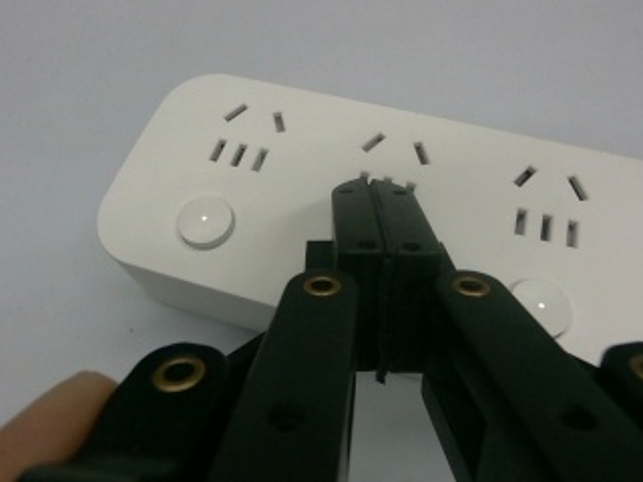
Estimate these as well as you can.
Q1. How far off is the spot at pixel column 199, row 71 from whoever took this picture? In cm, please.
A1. 18.9

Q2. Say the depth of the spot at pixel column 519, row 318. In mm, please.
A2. 67

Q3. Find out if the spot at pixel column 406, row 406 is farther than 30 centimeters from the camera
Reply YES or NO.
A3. NO

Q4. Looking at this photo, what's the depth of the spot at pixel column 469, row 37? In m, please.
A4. 0.189

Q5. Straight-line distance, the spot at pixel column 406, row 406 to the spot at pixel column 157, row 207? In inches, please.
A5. 3.5

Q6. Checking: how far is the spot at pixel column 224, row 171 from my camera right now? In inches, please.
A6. 5.0

